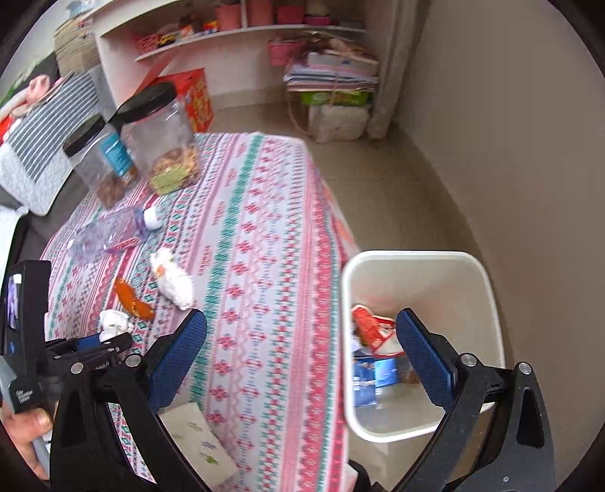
Operator: Which is at a greater distance from the camera, point <488, 311> or point <248, 98>?
Robot: Point <248, 98> is further.
Operator: Is point <333, 359> nearer the camera than point <446, 323> is? Return a boolean.
Robot: true
Operator: Given 30 in, is point <176, 176> nearer the camera than that? Return a boolean.
Robot: true
Operator: Need depth of point <363, 108> from the camera.
Robot: Estimated at 29.1 in.
Operator: what's the real distance point <363, 108> to point <488, 311>
Robot: Roughly 30.9 in.
Operator: Depth of point <211, 246> from the viewer?
Robot: The camera is 11.1 in from point <211, 246>.
Operator: How far would I have to move to get from point <248, 98> to point <176, 176> in a straight line?
Robot: Estimated: 38.0 in.
